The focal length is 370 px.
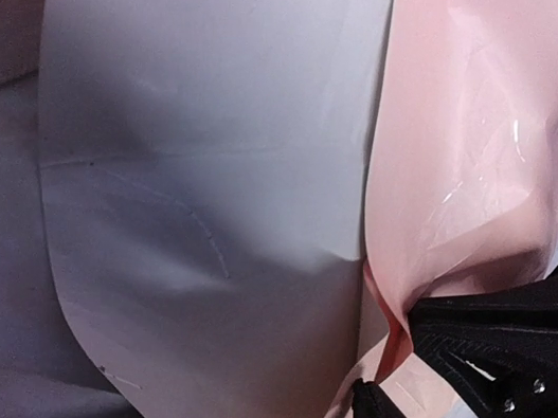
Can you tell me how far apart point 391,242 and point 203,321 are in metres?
0.07

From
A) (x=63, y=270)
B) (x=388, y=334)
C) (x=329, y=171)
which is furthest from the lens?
(x=388, y=334)

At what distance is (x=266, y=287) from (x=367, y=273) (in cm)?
4.3

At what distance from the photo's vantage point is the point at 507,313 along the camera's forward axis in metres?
0.13

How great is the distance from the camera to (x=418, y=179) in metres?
0.13

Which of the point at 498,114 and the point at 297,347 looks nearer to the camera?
the point at 297,347

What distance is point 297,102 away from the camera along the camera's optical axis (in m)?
0.09

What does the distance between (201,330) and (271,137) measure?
0.05m

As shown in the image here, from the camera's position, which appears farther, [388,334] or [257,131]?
[388,334]

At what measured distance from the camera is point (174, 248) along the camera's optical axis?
0.08 metres

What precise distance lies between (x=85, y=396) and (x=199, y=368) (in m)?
0.03

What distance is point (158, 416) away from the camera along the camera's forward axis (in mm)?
80

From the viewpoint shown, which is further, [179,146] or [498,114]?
[498,114]

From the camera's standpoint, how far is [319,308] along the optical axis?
4.59 inches

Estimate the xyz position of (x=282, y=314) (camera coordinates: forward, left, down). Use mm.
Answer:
(107, -1, 31)

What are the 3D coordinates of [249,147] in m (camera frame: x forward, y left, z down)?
(0.084, 0.007, -0.014)

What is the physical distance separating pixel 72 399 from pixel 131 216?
48mm

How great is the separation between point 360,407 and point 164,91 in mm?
86

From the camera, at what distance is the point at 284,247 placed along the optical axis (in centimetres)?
10.0

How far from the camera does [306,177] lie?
98mm

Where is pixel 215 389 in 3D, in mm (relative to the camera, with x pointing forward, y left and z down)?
(97, 18, 51)

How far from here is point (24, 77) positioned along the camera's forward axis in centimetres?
5.2

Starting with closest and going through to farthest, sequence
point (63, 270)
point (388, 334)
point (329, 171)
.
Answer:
point (63, 270) < point (329, 171) < point (388, 334)
